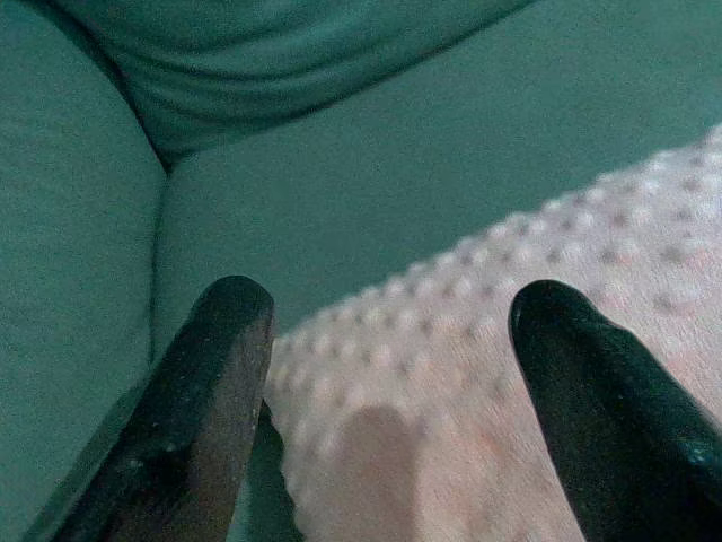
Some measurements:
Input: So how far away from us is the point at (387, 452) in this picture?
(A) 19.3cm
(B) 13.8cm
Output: (B)
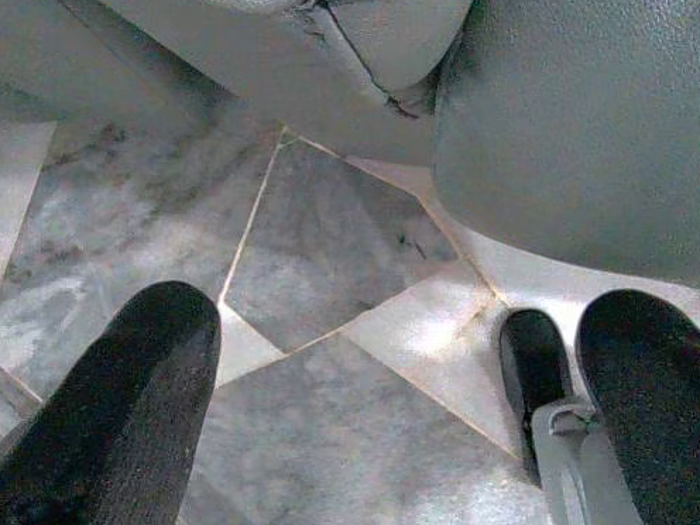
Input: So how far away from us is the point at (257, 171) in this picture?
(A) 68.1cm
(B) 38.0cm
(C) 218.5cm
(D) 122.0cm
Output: (A)
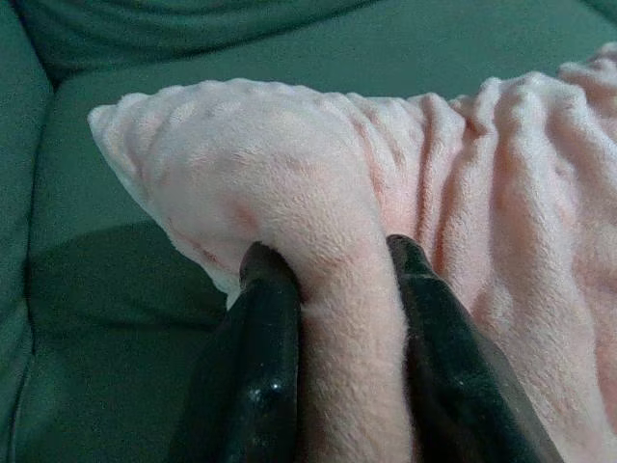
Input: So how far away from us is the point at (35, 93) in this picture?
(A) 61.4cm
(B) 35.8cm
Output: (B)
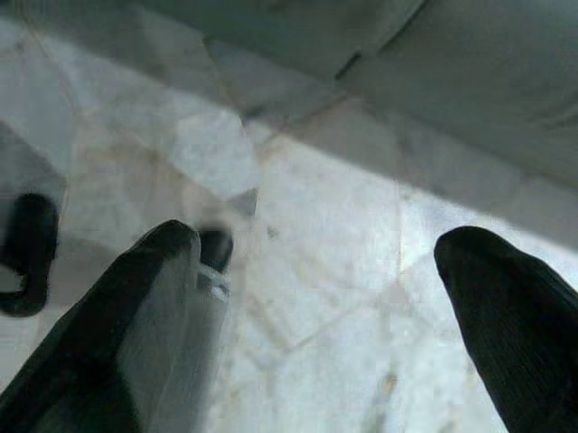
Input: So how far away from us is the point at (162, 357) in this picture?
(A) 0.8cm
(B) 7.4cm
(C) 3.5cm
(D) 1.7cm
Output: (B)
